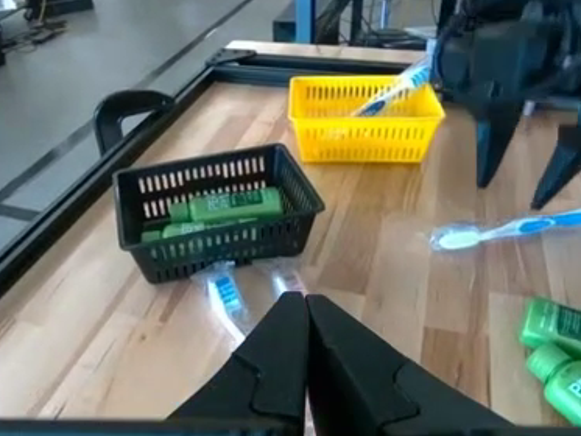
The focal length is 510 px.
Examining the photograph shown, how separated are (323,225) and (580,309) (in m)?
0.208

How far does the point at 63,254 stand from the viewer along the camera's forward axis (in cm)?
42.9

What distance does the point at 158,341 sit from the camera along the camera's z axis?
0.349 m

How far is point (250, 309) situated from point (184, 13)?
15.159 feet

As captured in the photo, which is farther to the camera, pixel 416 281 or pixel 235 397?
pixel 416 281

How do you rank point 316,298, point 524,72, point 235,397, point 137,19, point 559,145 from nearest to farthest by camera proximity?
1. point 235,397
2. point 316,298
3. point 524,72
4. point 559,145
5. point 137,19

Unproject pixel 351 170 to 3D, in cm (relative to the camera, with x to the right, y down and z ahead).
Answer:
(6.3, -4.9, 53.8)

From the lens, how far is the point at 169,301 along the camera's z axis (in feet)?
1.251

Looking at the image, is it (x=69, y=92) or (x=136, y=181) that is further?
(x=69, y=92)

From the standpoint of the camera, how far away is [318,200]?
0.396 metres

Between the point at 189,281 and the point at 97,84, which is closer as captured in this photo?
the point at 189,281

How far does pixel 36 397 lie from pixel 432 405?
32.1 cm

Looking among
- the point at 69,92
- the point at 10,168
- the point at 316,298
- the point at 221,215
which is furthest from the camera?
the point at 69,92

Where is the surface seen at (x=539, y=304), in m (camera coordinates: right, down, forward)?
(0.166, 0.058, 0.346)

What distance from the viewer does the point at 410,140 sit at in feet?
1.707

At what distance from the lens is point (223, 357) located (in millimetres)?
337

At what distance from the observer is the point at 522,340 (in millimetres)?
337

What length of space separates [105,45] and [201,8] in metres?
1.152

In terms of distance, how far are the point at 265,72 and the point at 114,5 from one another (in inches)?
185.27

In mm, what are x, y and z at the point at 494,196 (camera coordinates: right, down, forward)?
(194, -20, 495)

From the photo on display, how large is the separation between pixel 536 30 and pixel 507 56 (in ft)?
0.072

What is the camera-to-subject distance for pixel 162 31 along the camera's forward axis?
4.031m

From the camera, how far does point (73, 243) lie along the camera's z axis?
441mm
